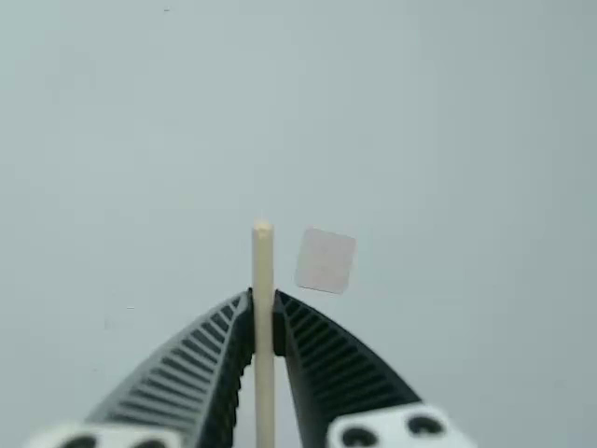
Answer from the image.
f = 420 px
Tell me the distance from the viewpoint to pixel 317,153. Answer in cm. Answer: 41.6
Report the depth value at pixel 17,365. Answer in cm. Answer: 36.2
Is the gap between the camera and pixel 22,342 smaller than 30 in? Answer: yes
